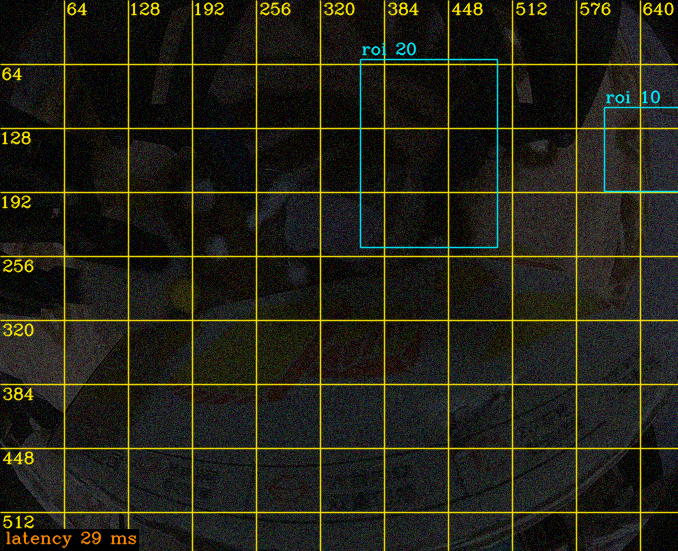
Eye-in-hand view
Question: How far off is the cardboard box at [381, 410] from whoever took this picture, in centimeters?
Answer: 5.2 centimetres.

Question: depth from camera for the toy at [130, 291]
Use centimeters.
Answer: 8.1 centimetres.

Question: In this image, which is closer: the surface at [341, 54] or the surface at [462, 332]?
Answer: The surface at [462, 332].

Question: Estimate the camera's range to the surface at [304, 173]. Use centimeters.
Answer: 11.1 centimetres.

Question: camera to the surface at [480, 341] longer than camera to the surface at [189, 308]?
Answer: No.

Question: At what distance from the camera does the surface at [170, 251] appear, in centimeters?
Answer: 10.3 centimetres.

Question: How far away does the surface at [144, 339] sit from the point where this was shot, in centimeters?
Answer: 9.9 centimetres.

